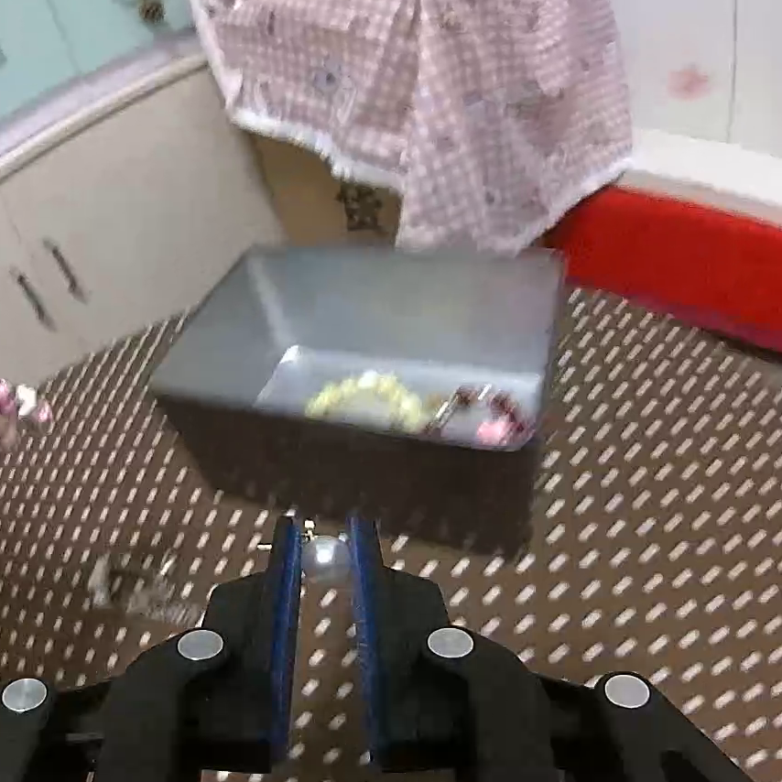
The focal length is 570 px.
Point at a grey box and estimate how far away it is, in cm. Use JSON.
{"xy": [331, 452], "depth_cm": 18.5}
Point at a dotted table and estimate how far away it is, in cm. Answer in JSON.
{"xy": [698, 571], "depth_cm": 16.6}
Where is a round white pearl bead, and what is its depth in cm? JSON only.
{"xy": [329, 559], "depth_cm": 12.4}
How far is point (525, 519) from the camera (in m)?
0.18
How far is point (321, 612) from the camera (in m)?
0.20
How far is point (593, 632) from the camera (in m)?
0.17
